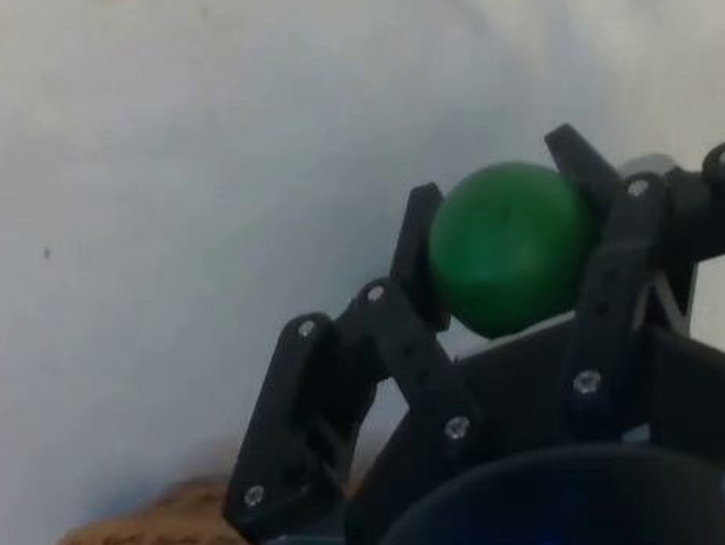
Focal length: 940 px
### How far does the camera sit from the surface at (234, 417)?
41.0 centimetres from the camera.

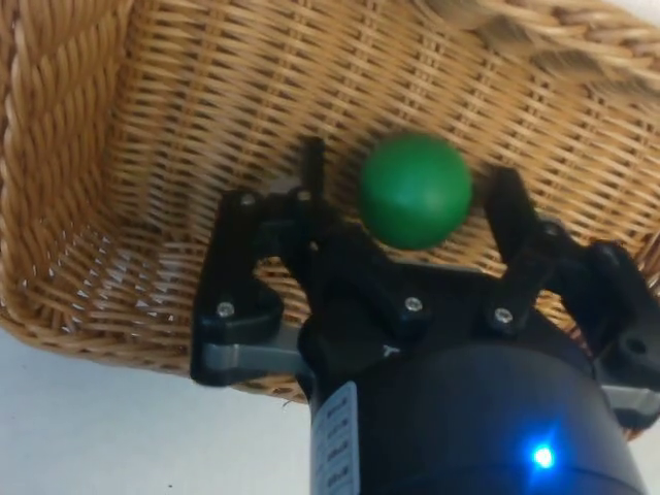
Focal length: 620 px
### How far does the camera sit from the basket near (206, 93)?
23.3 centimetres from the camera.

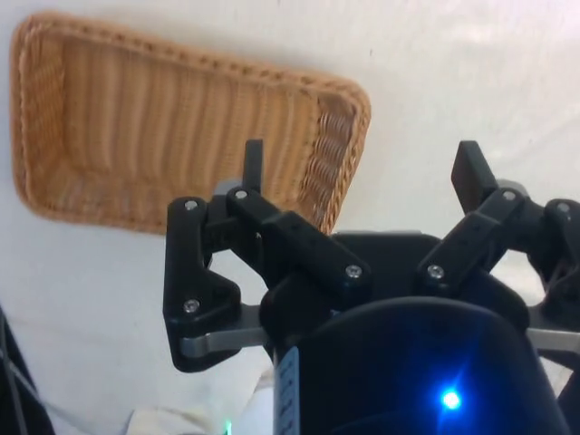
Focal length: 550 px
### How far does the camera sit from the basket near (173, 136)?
53.6 centimetres from the camera.

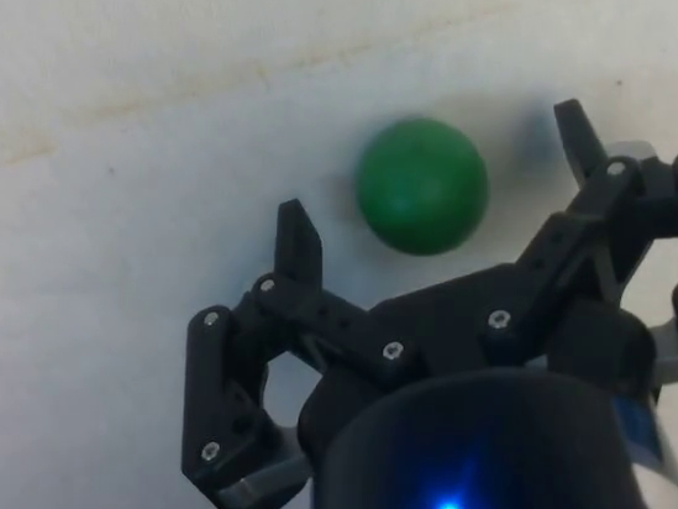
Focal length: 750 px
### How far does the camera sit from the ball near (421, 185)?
21.7 centimetres from the camera.

